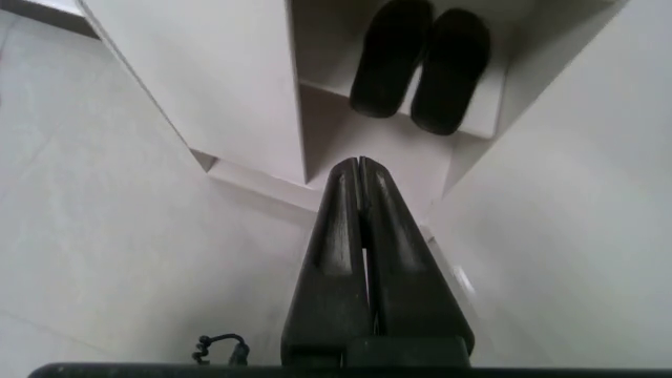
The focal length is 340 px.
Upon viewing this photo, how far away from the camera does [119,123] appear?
85.4cm

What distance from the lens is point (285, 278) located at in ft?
2.298

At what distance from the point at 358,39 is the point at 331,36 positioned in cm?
4.1

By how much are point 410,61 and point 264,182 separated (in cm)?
43.2

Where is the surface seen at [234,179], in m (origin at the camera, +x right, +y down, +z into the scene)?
(-0.229, -0.023, 0.781)

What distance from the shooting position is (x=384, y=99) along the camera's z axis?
1.466ft

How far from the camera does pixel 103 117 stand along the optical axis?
860 millimetres

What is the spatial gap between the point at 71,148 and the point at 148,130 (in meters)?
0.191

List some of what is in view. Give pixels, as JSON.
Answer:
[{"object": "black slippers", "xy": [447, 76]}]

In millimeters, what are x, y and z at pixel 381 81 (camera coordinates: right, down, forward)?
(61, -143, 455)

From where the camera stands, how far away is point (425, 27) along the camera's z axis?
1.541ft

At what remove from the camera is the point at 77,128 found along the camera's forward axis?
0.859m

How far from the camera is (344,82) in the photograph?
47.5 cm

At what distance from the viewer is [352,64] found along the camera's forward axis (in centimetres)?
48.9
